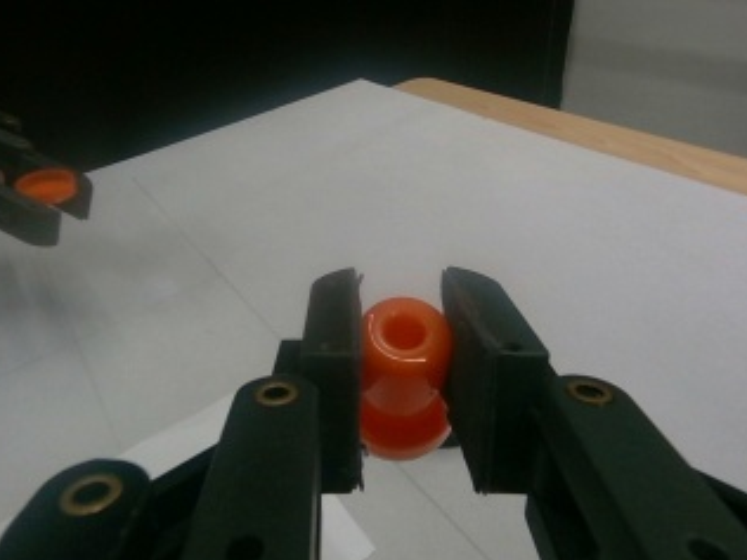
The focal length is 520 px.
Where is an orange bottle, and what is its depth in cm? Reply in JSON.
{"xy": [407, 334], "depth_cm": 9.4}
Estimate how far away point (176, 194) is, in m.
0.430
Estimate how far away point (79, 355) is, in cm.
28.9
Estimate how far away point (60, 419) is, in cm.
25.3
